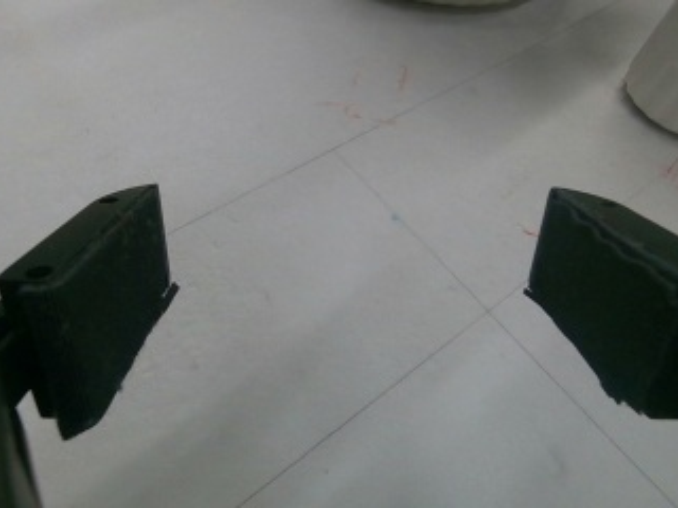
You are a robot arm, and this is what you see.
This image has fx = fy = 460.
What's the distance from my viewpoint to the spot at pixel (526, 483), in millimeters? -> 137 mm, roughly.
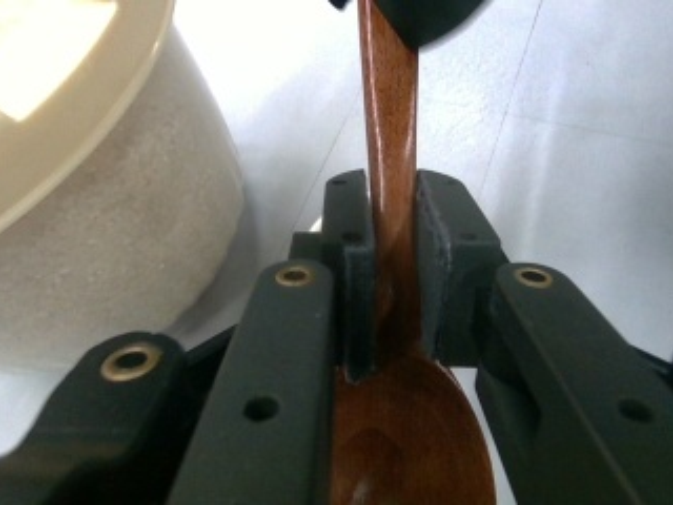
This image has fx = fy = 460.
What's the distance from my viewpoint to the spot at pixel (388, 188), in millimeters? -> 103 mm, roughly.
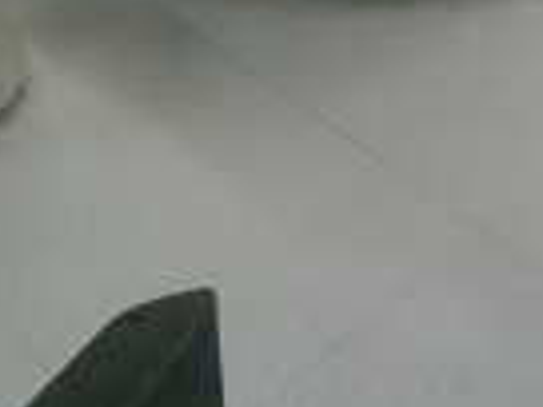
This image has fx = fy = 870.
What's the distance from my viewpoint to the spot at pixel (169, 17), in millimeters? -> 278 mm, roughly.
